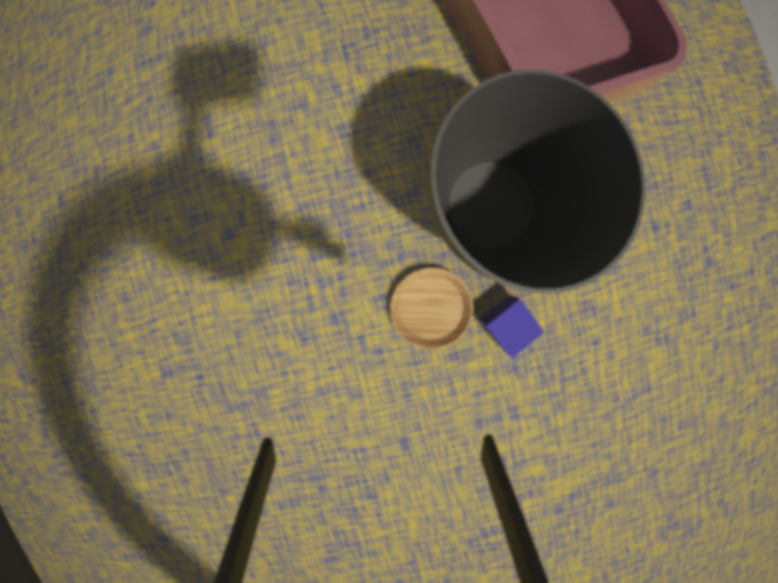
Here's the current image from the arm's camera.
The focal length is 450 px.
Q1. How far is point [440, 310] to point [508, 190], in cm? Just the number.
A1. 9.0

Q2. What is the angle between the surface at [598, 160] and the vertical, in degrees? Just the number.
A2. 3

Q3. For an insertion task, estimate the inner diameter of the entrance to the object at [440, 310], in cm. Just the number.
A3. 5.0

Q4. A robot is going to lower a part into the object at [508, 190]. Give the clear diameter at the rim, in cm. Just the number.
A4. 8.9

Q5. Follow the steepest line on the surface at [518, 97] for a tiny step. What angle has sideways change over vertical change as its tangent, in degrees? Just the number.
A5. 2

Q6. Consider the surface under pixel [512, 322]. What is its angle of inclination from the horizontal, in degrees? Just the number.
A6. 1

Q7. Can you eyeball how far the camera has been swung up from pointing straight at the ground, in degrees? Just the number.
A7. 6

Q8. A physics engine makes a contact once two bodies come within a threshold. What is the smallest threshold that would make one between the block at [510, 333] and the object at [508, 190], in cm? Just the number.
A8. 2.1

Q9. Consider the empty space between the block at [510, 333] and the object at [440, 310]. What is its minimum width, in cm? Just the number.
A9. 0.7

